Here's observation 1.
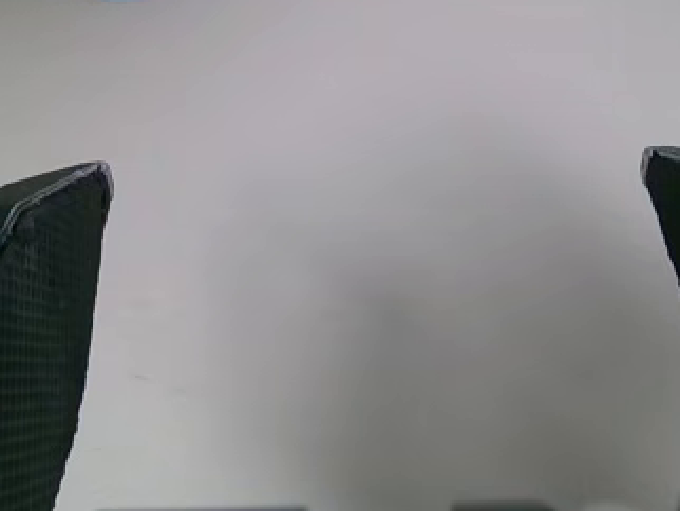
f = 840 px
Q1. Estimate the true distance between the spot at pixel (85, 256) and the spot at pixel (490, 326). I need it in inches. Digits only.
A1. 4.8

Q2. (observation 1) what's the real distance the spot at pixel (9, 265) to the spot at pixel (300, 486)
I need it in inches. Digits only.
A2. 4.6

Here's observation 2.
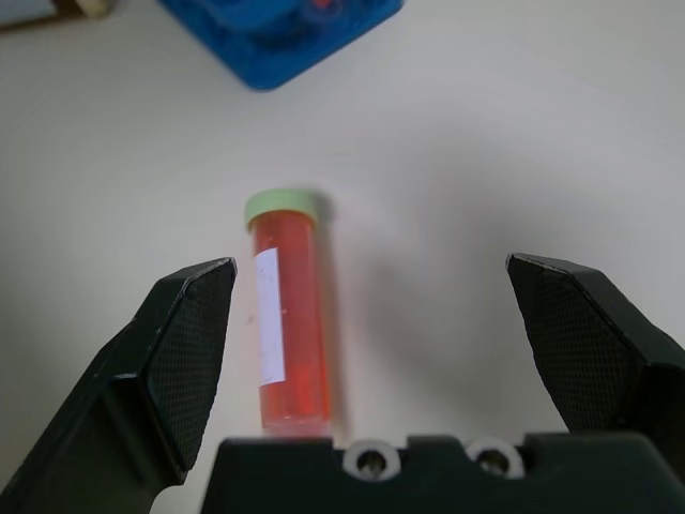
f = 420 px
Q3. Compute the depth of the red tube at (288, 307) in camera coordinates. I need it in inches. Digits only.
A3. 6.8

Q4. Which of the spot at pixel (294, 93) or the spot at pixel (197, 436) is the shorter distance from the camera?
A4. spot at pixel (197, 436)

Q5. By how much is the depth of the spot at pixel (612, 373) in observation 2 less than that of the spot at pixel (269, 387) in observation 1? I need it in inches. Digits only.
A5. 4.9

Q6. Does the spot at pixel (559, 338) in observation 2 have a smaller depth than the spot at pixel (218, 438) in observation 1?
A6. Yep.

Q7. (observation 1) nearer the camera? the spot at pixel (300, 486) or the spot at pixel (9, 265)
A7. spot at pixel (9, 265)

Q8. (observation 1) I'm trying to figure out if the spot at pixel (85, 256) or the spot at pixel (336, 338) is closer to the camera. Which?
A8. spot at pixel (85, 256)

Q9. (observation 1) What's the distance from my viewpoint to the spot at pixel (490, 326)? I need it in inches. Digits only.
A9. 7.7

